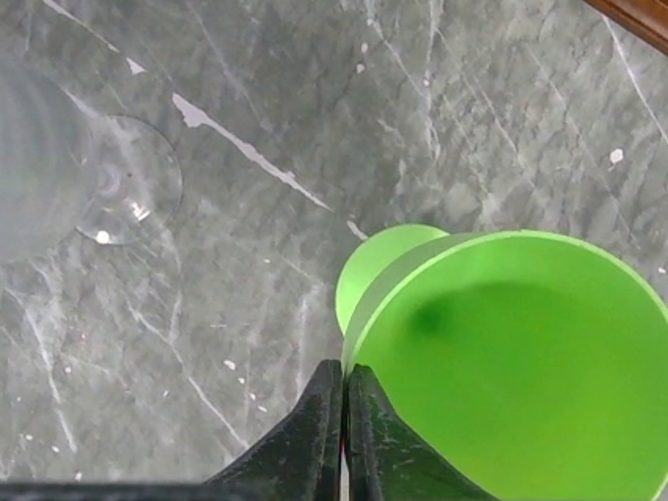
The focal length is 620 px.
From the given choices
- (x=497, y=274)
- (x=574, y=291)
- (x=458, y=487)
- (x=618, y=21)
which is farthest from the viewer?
(x=618, y=21)

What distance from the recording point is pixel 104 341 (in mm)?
337

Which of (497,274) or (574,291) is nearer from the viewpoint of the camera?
(574,291)

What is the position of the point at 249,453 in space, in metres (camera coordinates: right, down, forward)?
(-0.013, 0.030, 0.089)

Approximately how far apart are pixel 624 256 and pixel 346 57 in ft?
0.606

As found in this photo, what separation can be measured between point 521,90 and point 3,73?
0.806 ft

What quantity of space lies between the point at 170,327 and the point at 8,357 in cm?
9.1

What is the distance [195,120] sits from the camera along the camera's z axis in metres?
0.331

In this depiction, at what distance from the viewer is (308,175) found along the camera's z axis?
332mm

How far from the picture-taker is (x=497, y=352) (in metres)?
0.196

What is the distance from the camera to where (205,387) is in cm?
33.7

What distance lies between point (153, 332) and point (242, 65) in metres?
0.150

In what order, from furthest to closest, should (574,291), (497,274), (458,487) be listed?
(497,274)
(574,291)
(458,487)

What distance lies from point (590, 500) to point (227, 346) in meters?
0.223

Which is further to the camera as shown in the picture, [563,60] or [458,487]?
[563,60]

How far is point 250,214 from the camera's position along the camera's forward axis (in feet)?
1.092

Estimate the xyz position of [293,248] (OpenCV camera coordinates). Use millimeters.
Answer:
(-22, 0, 333)

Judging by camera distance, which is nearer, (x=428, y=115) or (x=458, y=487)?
(x=458, y=487)

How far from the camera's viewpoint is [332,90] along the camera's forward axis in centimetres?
33.0

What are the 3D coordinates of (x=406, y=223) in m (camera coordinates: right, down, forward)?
(0.039, -0.014, 0.332)

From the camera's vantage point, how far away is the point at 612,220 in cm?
33.1

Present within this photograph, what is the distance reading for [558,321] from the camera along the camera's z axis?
0.573 ft

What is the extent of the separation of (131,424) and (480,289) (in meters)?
0.232
